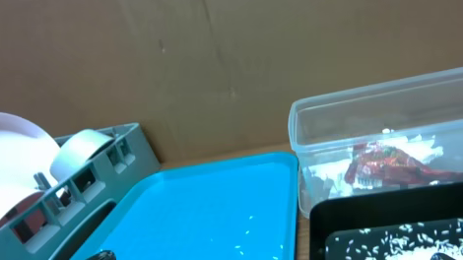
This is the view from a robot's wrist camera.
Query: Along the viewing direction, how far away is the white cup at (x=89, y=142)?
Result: About 52.1 cm.
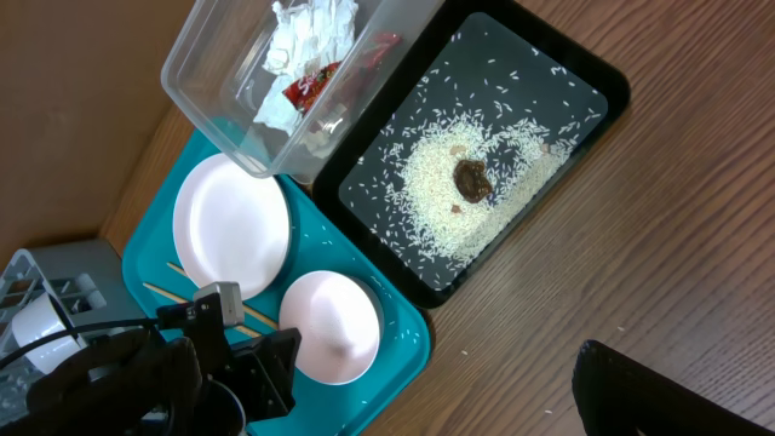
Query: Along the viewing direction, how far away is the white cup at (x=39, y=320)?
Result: About 48.7 cm.
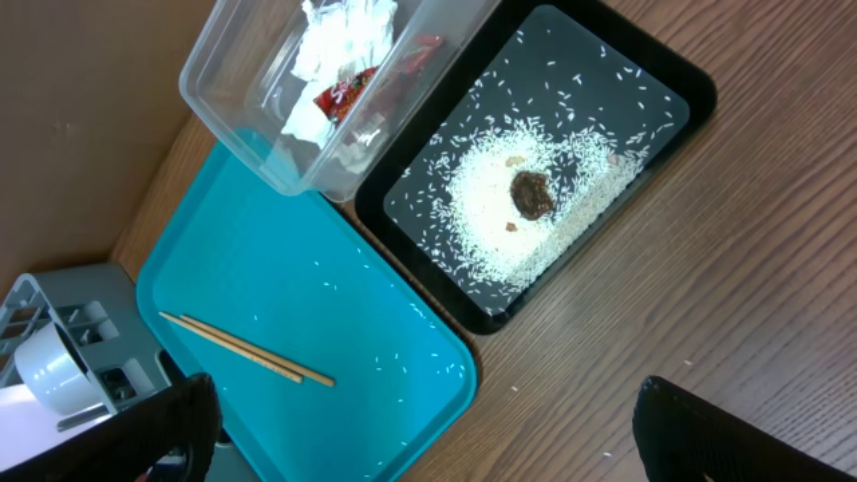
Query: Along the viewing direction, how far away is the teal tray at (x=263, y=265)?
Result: About 51.2 cm.
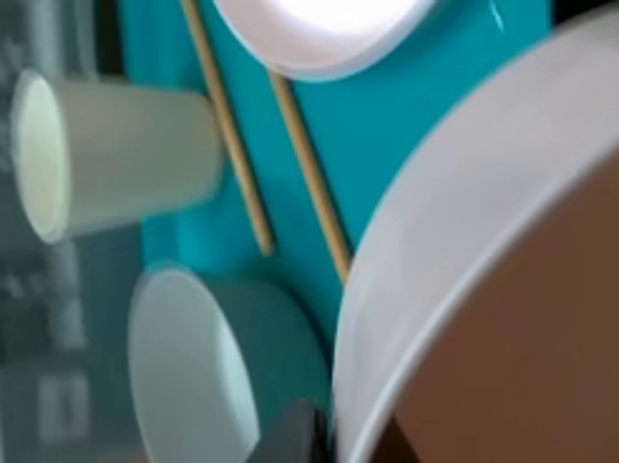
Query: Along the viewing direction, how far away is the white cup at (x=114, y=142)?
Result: About 36.5 cm.
